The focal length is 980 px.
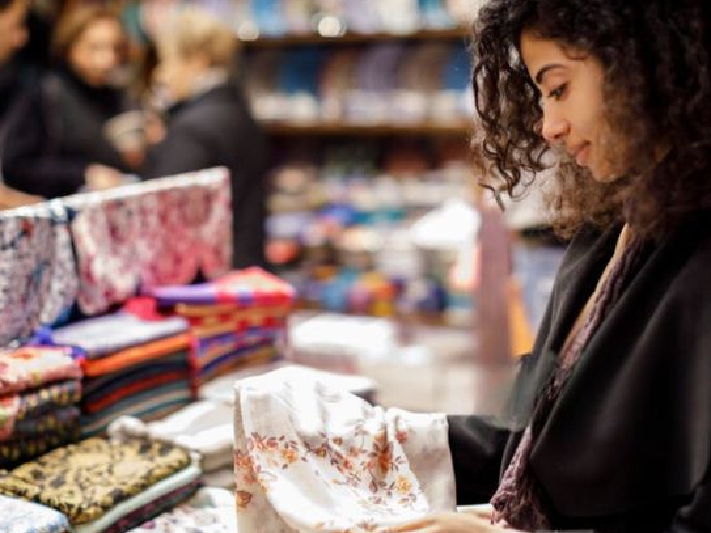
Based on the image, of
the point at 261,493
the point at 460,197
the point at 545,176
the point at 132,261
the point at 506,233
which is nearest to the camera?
the point at 261,493

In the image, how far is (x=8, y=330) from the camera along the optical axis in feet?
6.51

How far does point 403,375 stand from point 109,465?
2.00 meters

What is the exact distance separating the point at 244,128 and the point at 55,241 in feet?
5.16

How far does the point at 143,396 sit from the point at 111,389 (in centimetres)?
9

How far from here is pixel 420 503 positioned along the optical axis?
1.48m

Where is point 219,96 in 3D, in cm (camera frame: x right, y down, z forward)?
(-49, -61, 355)

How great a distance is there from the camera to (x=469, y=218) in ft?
11.5

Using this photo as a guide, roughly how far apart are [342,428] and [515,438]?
266mm

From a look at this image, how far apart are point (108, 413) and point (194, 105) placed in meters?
1.73

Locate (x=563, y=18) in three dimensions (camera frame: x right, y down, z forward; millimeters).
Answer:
(259, -308, 1226)

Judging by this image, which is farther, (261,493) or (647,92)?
(261,493)

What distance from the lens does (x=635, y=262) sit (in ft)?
4.20

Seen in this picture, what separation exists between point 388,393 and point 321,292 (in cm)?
181

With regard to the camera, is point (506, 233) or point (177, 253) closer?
point (177, 253)

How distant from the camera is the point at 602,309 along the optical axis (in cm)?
131

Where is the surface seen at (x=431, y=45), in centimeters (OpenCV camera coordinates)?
(38, -112, 497)

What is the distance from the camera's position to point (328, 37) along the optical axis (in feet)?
16.8

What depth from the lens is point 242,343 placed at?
2.42 m

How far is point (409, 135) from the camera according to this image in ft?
17.1

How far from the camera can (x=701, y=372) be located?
1161mm

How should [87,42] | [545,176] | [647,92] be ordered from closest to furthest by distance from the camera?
[647,92]
[545,176]
[87,42]
